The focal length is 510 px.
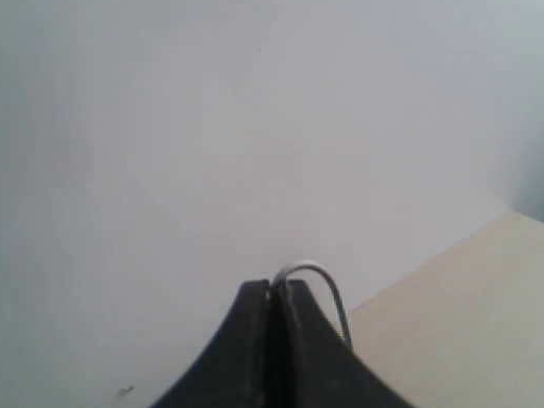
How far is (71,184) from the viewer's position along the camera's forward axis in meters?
0.580

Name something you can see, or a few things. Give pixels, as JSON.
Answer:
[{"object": "wire", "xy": [331, 282]}]

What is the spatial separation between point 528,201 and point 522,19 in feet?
1.498

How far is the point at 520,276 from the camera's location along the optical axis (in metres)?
0.996

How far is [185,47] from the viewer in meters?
0.593

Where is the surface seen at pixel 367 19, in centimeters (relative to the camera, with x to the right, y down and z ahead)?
(13.6, -26.4, 72.8)

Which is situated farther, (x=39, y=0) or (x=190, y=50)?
(x=190, y=50)

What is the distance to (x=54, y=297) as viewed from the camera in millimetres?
624

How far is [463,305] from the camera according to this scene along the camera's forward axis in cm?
95.6

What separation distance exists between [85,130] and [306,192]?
1.152 ft

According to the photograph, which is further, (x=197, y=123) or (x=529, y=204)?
(x=529, y=204)

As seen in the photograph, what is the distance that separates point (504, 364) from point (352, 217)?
1.077 feet

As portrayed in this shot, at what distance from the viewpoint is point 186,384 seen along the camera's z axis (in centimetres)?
7.8

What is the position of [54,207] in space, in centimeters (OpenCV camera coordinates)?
(-24.4, 0.3, 57.9)

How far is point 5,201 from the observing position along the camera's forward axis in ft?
1.799

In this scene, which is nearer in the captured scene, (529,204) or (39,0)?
(39,0)

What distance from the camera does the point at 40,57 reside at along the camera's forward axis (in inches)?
20.22

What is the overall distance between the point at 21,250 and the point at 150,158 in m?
0.176
